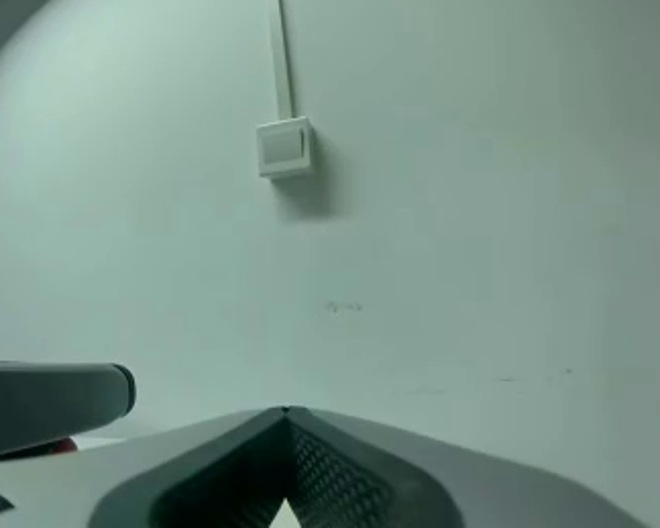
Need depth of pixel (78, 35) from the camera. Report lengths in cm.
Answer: It's roughly 61.7cm from the lens.
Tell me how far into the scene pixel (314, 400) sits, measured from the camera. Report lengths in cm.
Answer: Approximately 53.6cm.
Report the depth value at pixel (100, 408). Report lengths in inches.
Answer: 3.6in, roughly.
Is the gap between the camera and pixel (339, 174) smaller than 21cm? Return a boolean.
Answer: False
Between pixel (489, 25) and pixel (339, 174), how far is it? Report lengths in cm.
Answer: Straight line: 39.0cm.
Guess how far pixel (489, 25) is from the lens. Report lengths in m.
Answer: 0.444m.
